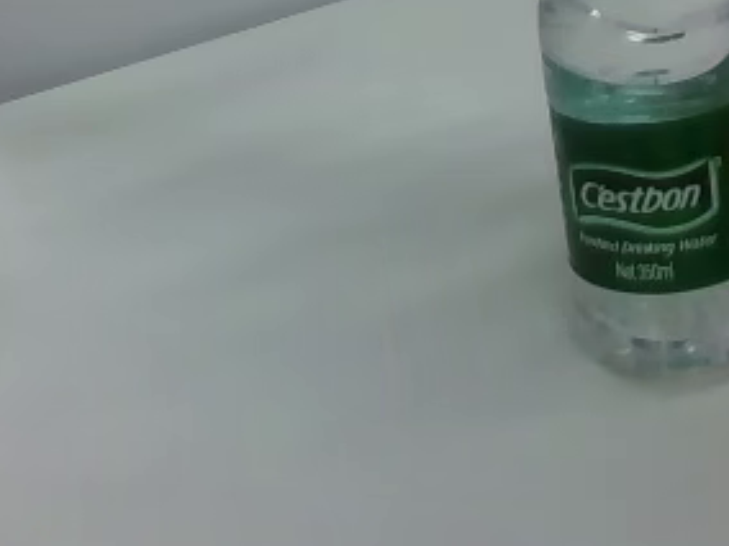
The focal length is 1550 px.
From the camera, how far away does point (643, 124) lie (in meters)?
0.423

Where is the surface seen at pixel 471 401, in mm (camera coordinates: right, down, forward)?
(33, 39, 477)

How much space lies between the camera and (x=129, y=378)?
0.536 meters

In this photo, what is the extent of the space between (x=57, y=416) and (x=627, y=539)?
20.7cm

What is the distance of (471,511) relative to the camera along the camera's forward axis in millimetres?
427

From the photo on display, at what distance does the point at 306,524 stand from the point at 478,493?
1.91 inches

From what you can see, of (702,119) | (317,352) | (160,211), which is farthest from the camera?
(160,211)

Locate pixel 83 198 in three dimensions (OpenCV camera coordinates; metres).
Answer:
(-0.125, -0.033, 0.696)

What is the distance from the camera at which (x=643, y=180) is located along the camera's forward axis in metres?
0.429

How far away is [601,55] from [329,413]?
0.145 metres

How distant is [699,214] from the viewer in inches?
16.98

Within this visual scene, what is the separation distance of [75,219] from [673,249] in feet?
1.050

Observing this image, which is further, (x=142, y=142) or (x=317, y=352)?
(x=142, y=142)

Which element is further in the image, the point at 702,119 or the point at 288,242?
the point at 288,242

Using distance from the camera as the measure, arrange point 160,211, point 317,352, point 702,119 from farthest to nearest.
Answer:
point 160,211 > point 317,352 > point 702,119

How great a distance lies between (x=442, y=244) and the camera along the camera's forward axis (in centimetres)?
57.9

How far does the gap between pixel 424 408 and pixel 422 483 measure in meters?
0.039

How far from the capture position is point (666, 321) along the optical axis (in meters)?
0.448

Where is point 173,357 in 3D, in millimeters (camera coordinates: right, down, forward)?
(-66, 29, 543)

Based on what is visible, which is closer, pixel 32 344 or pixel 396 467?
pixel 396 467

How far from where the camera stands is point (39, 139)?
780mm

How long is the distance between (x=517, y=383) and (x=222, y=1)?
1.500 feet

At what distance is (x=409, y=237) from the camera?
0.592 meters
